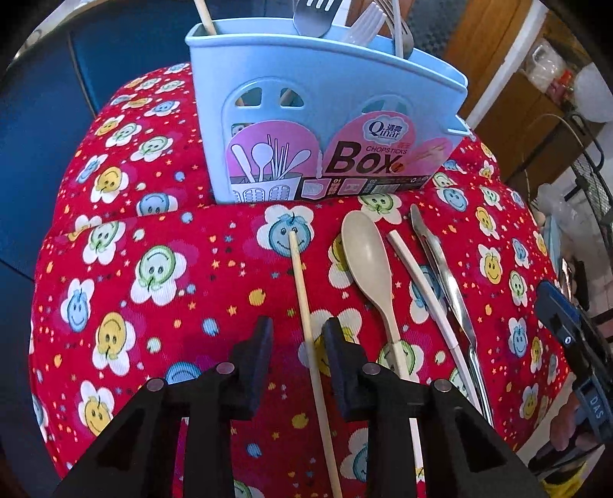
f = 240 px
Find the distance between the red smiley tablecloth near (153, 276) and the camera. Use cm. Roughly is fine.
Roughly 12 cm
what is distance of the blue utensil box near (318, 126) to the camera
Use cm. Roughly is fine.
Roughly 10 cm
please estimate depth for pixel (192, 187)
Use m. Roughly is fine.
Roughly 0.17 m
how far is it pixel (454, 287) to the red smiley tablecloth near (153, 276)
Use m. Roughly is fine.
Roughly 0.20 m
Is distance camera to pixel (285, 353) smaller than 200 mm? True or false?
True
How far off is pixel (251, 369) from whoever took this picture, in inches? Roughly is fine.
Roughly 3 in
